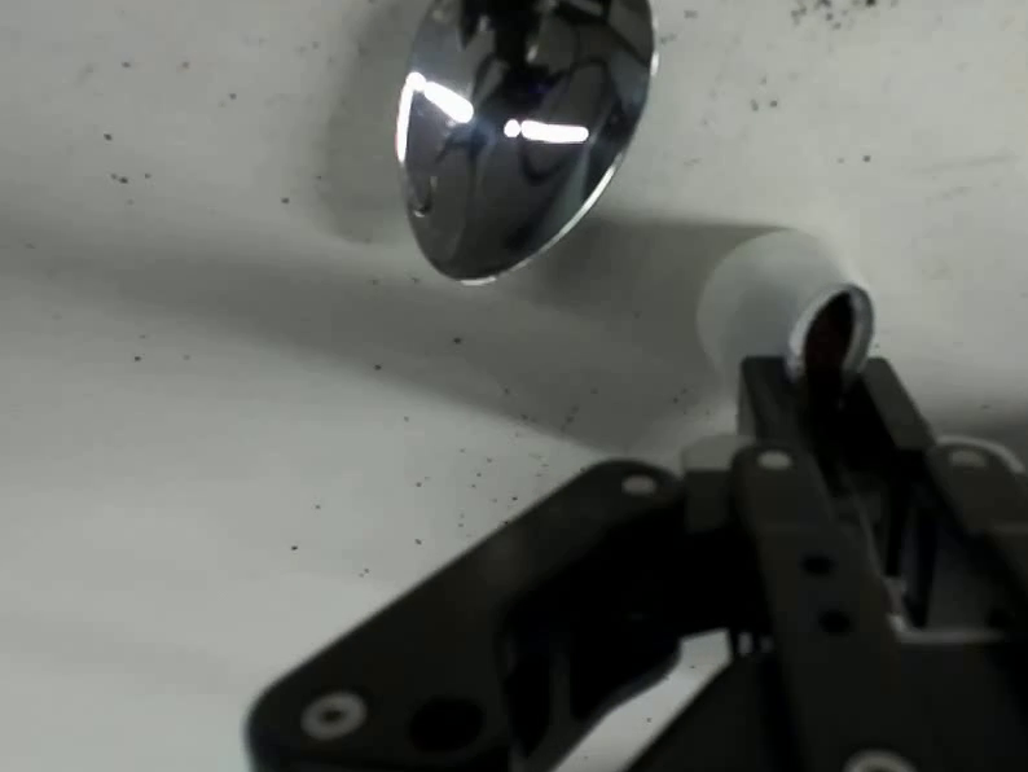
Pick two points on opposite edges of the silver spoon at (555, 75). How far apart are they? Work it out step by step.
Physical size ~ 4.0 cm
Edge pixels: (415, 38), (646, 100)
Size in pixels = sqrt((646 - 415)**2 + (100 - 38)**2) = 239 px
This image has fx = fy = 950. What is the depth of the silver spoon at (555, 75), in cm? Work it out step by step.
Depth = focal length * physical size / size in pixels = 950 * 4.0 / 239 = 15.9 cm
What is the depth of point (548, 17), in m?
0.150
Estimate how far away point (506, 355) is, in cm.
21.9
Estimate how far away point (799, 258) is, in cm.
18.5
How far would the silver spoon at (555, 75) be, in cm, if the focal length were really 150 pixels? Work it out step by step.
Depth = focal length * physical size / size in pixels = 150 * 4.0 / 239 = 2.5 cm
